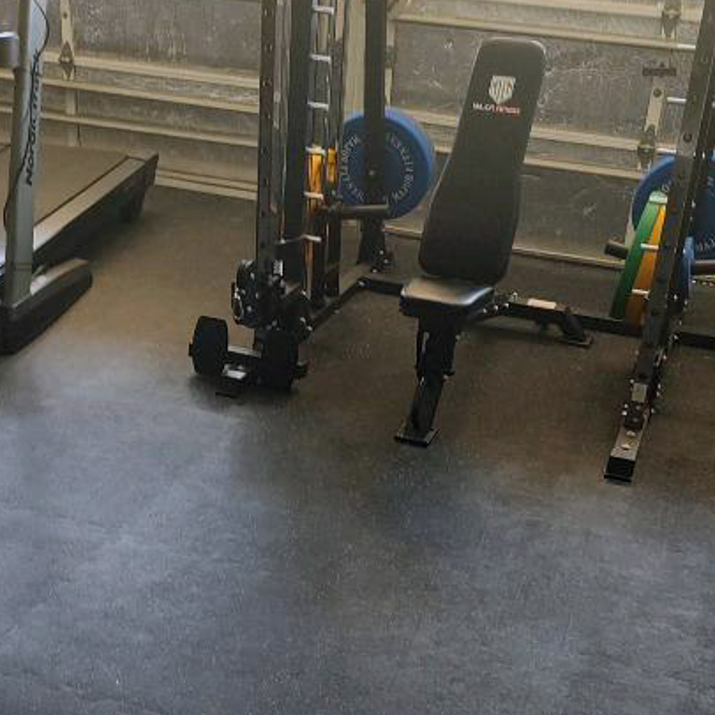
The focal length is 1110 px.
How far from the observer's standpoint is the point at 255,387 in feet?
12.9

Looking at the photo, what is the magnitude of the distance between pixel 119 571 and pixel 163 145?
3.80 metres

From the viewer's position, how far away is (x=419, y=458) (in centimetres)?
357

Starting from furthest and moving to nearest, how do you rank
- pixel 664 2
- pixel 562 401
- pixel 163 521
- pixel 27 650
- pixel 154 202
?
1. pixel 154 202
2. pixel 664 2
3. pixel 562 401
4. pixel 163 521
5. pixel 27 650

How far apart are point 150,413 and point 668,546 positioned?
1.71 metres

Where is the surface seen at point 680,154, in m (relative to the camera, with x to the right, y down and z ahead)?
(0.96, -0.60, 3.34)

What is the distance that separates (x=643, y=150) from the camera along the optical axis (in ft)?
16.9

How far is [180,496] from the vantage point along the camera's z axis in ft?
10.7

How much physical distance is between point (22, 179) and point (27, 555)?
1.60 meters

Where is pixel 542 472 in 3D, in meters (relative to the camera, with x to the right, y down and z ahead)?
(0.58, 0.36, 3.53)

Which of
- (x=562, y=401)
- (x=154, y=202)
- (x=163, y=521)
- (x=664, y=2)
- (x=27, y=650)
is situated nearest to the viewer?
(x=27, y=650)

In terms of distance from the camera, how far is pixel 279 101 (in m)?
3.70

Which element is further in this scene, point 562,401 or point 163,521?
point 562,401

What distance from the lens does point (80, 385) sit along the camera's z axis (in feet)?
12.8

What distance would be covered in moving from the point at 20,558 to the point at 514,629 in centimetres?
129

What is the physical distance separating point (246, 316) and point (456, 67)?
216 cm

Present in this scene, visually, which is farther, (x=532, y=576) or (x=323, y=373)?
(x=323, y=373)

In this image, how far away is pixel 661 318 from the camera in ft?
11.9

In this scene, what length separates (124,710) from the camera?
2.42m

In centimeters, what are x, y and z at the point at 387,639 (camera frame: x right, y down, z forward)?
(7, 68, 270)

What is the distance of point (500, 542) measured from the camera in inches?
123

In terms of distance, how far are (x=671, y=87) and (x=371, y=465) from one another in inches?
104
